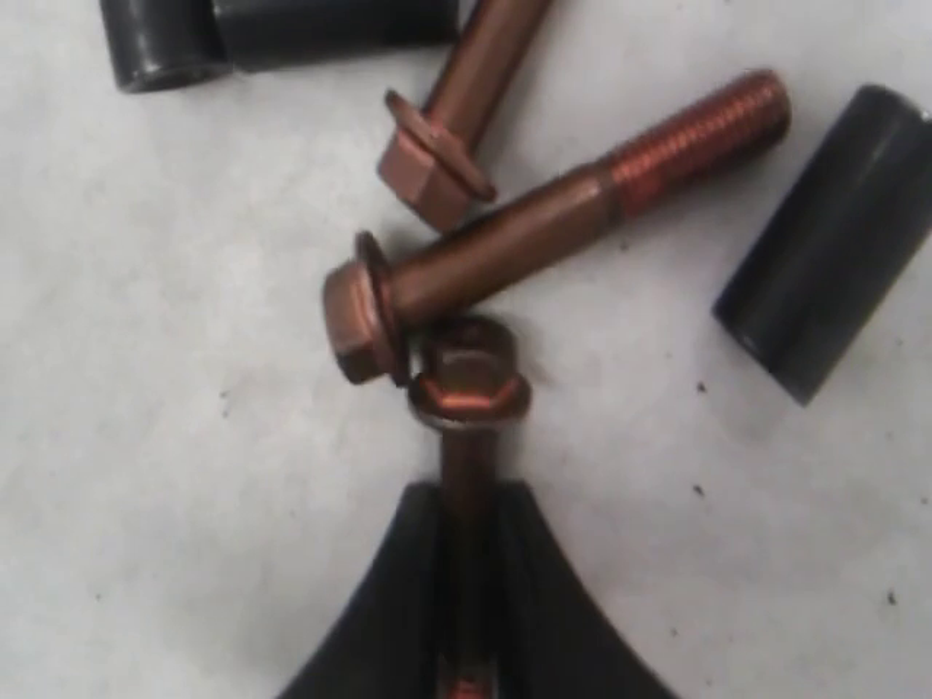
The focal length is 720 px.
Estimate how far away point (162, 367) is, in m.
0.110
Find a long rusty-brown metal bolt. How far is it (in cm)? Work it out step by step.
Position in the image: (376, 302)
Edges: (331, 342), (739, 78)
Size in pixels = sqrt((739 - 331)**2 + (342 - 78)**2) = 486 px
Actual size ~ 6.4 cm
Distance from the camera = focal length * actual size / size in pixels = 720 * 6.4 / 486 = 9.5 cm
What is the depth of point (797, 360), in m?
0.096
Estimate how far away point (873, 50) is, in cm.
9.7
